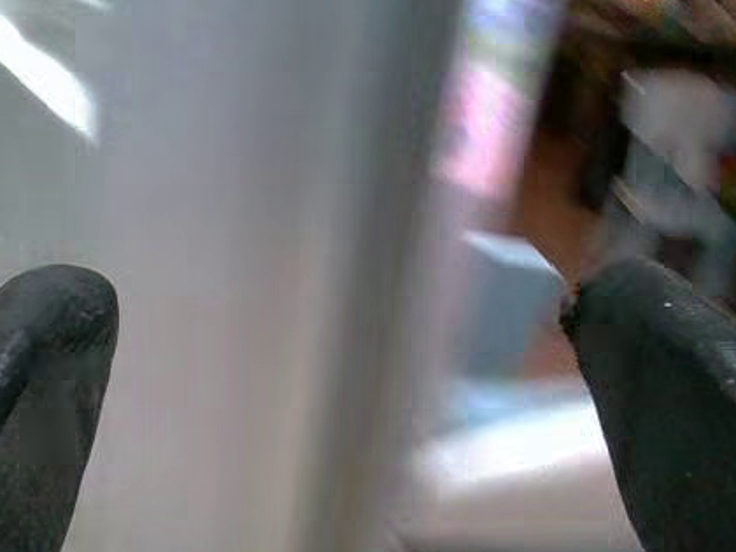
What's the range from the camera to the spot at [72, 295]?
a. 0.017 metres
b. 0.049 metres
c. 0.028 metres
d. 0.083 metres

d. 0.083 metres

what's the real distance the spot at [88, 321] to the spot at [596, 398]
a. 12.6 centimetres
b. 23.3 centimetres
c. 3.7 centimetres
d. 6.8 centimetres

d. 6.8 centimetres

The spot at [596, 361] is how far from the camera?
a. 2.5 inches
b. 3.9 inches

b. 3.9 inches

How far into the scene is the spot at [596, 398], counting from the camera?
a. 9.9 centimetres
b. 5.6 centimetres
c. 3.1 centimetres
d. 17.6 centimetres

a. 9.9 centimetres

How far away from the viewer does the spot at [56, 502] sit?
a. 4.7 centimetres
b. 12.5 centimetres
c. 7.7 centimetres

c. 7.7 centimetres

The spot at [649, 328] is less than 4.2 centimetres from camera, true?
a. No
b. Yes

a. No

